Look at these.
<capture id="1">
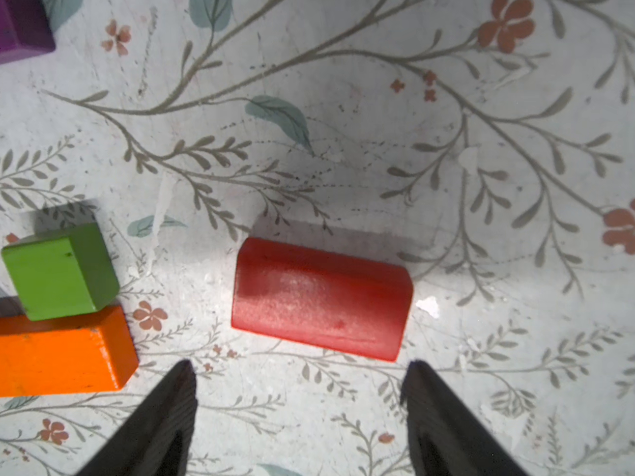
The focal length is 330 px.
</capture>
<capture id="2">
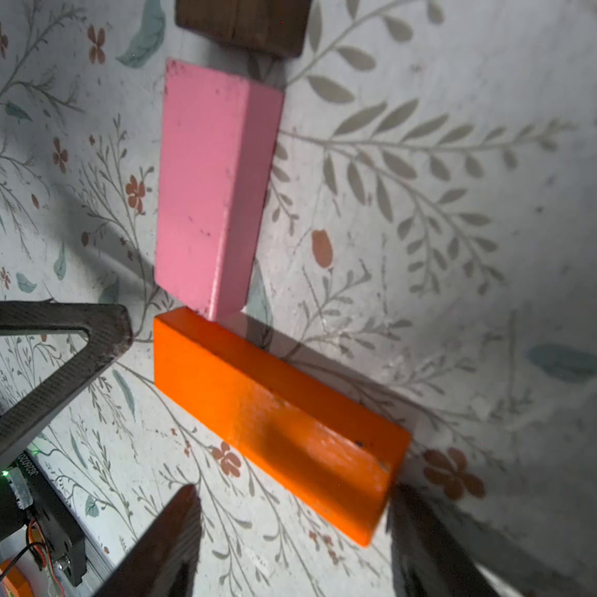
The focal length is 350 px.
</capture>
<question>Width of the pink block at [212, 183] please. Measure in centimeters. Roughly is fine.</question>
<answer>Roughly 3 cm.</answer>
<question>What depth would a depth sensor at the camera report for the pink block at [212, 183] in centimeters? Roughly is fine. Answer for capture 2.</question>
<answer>Maybe 9 cm.</answer>
